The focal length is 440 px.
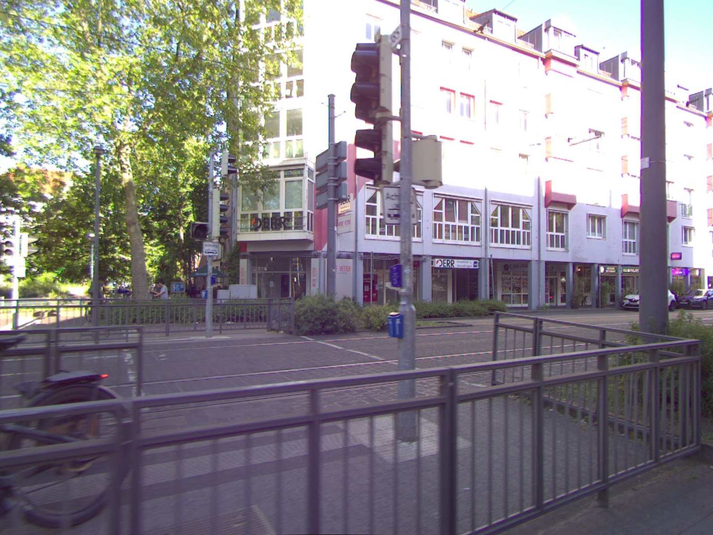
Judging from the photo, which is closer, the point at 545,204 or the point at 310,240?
the point at 310,240

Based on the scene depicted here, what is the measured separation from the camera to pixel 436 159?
4090mm

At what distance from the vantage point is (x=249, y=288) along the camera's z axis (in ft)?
62.1

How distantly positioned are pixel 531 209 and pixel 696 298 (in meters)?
16.0

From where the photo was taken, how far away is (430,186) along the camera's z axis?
13.6 feet

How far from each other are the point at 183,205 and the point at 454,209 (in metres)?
24.6

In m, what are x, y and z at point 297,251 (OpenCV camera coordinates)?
(-3.27, -0.84, 23.81)

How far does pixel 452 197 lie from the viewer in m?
25.5

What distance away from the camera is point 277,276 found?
31.4m

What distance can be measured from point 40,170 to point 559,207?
28.8 m

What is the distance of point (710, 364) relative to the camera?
4.75 metres

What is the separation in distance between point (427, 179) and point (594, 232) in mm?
32722

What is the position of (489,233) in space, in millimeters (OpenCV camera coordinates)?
(7937, -1958, 26720)

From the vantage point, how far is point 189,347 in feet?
28.4

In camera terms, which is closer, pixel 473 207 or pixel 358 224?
pixel 358 224

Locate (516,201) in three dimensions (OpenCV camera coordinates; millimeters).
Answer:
(9871, -3900, 27749)

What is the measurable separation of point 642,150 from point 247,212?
58.1 feet

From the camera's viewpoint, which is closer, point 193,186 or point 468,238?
point 468,238

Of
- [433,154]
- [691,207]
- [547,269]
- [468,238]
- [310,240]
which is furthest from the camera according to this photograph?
[691,207]

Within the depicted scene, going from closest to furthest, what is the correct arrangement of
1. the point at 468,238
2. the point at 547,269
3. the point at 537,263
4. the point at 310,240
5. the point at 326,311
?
the point at 326,311
the point at 310,240
the point at 468,238
the point at 537,263
the point at 547,269

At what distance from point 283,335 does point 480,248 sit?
18100 millimetres

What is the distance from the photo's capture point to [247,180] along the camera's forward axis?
18.9 metres

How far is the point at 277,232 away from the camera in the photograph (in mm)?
20387
